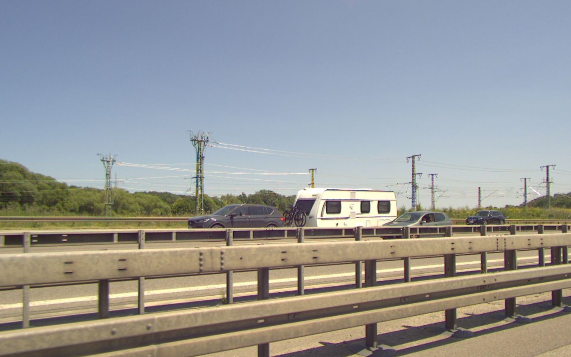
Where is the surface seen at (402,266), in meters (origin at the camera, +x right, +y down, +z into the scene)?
(2.34, 1.70, 7.99)

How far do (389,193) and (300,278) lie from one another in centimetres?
1554

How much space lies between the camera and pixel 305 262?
11.5 feet

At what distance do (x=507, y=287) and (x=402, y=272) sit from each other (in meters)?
3.25

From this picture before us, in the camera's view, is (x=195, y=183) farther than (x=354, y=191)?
Yes

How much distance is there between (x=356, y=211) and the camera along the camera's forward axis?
70.2 ft

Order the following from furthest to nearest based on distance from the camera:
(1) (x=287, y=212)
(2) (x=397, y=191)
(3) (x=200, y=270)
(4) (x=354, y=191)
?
(2) (x=397, y=191)
(4) (x=354, y=191)
(1) (x=287, y=212)
(3) (x=200, y=270)

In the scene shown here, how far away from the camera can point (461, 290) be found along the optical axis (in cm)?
445

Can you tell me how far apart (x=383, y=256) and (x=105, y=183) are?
7241 cm

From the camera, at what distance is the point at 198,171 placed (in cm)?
5190

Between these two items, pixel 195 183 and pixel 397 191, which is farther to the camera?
pixel 195 183

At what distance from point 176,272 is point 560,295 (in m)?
7.16

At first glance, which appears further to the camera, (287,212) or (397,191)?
(397,191)

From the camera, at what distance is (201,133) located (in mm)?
52551

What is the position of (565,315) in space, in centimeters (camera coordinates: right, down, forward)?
(395, 187, 569)

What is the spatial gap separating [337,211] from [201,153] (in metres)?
34.5

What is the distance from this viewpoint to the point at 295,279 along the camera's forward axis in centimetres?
666

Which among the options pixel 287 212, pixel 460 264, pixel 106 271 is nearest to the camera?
pixel 106 271

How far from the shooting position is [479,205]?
57014mm

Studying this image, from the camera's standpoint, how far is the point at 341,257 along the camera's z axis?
369 cm

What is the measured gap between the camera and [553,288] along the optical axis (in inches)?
244

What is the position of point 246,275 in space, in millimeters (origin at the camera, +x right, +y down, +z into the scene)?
(-341, 817, 3391)

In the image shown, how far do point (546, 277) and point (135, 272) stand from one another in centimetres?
539
